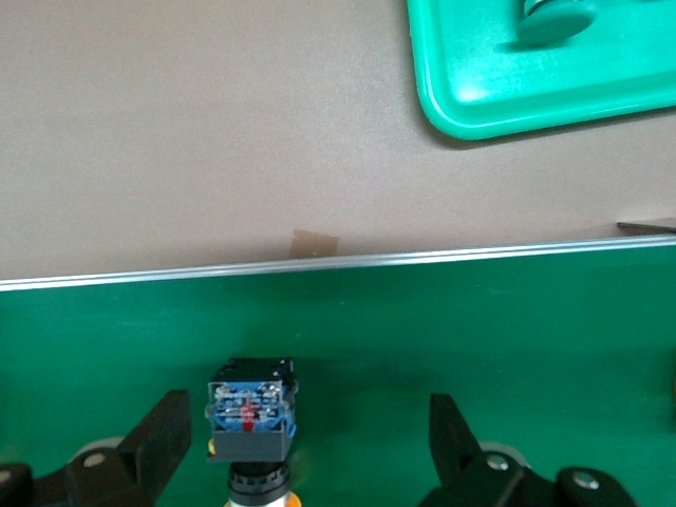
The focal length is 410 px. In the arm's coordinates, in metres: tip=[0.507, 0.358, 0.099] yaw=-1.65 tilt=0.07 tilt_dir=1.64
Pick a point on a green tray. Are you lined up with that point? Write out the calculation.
Green tray: pixel (487, 85)
Where the gripper would land: (322, 368)
Gap right in the image ~ 0.093 m
Gap up in the image ~ 0.148 m
Image right, in the arm's axes = (cos(yaw), sin(yaw)) = (cos(-1.65), sin(-1.65)) = (-0.079, -0.997)
Image up, in the arm's axes = (-sin(yaw), cos(yaw)) = (0.997, -0.079)
Move = gap right * image right + gap up * image up = 0.093 * (-0.079, -0.997) + 0.148 * (0.997, -0.079) = (0.140, -0.104) m
New position = tip + move = (0.507, 0.358) + (0.140, -0.104) = (0.647, 0.254) m
Distance to move = sqrt(0.140**2 + (-0.104)**2) = 0.174 m
Lined up (within 0.02 m)? 0.174 >= 0.02, so no
